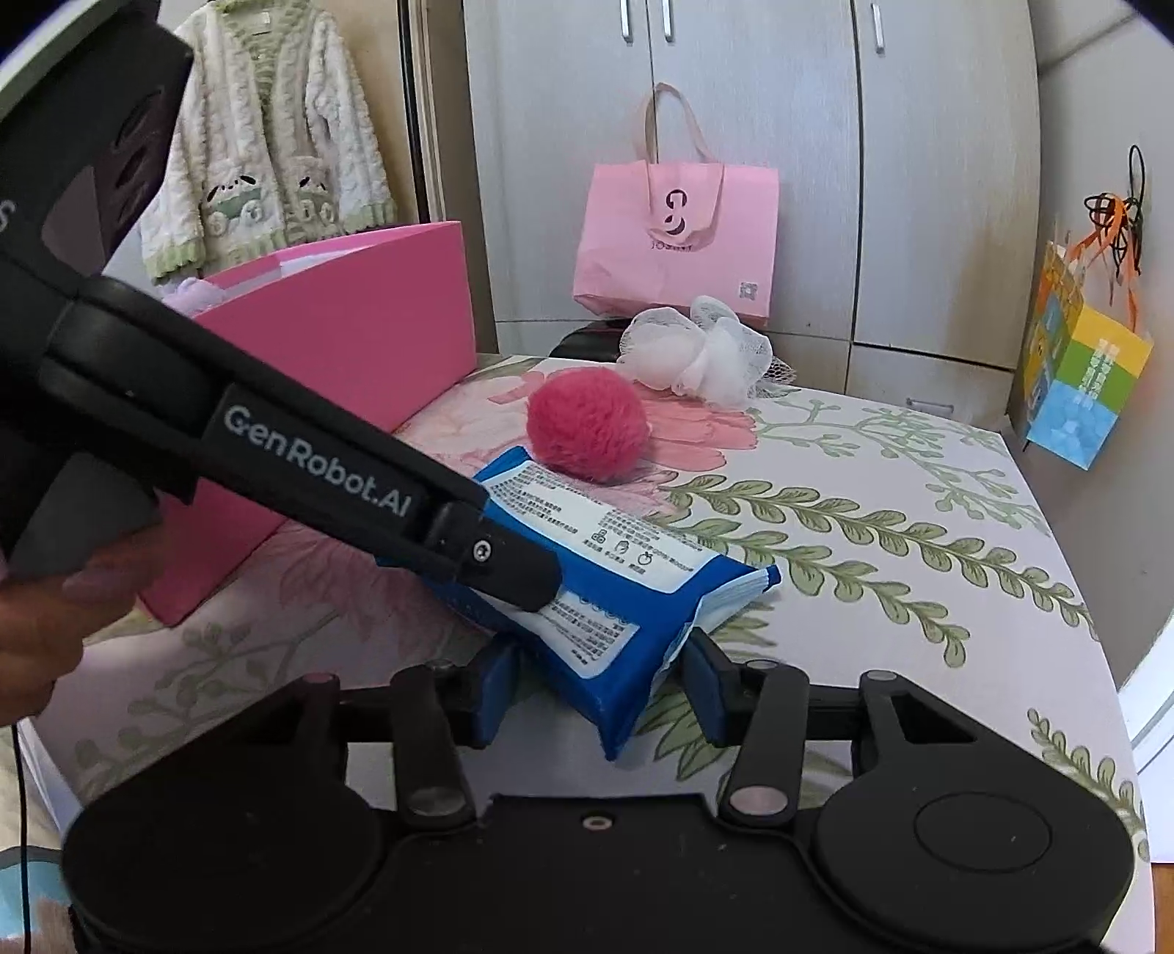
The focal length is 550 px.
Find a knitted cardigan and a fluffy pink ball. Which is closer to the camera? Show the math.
Knitted cardigan: at (272, 133), depth ≈ 73.6 cm
Fluffy pink ball: at (588, 423), depth ≈ 24.1 cm
Compare the depths: 24.1 < 73.6
Closer: fluffy pink ball
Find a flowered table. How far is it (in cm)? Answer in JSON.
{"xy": [881, 529], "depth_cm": 21.0}
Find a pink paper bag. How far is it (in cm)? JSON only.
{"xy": [676, 235], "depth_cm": 75.8}
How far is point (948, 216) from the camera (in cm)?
67.6
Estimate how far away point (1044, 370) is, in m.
0.485
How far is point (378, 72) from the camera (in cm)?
85.1
